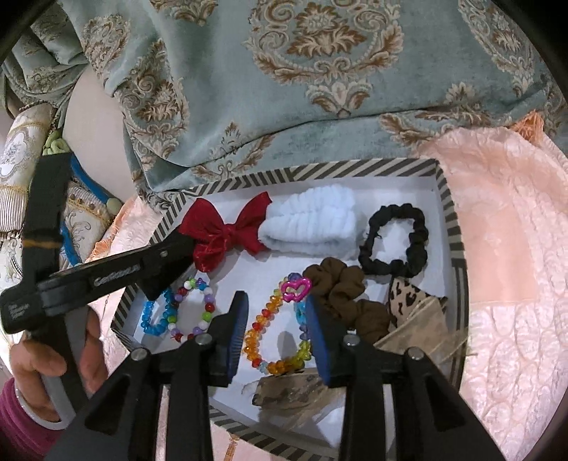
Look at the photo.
Give the depth of the surface at x=451, y=211 relative to the camera.
A. 11.5 cm
B. 6.8 cm
C. 4.0 cm
A.
Give the depth of the surface at x=218, y=238 relative to the camera.
A. 6.6 cm
B. 22.1 cm
C. 12.0 cm
D. 3.6 cm
B.
Give the depth of the surface at x=332, y=302 relative to the camera.
A. 13.5 cm
B. 7.1 cm
C. 3.7 cm
A.
Give the depth of the surface at x=159, y=288 relative to the camera.
A. 22.1 cm
B. 13.4 cm
C. 8.1 cm
A.
Give the depth of the surface at x=99, y=269 relative to the camera.
A. 5.6 cm
B. 25.2 cm
C. 9.2 cm
D. 15.2 cm
C.
Give the depth of the surface at x=268, y=425 relative to the camera.
A. 11.4 cm
B. 20.7 cm
A.
